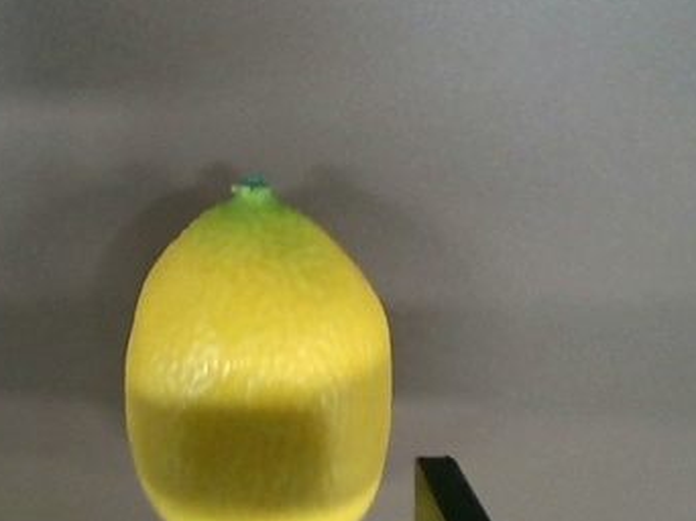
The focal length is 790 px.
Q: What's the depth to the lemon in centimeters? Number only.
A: 16.0
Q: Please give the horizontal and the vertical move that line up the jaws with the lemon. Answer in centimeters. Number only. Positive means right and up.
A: +1.5, +2.2
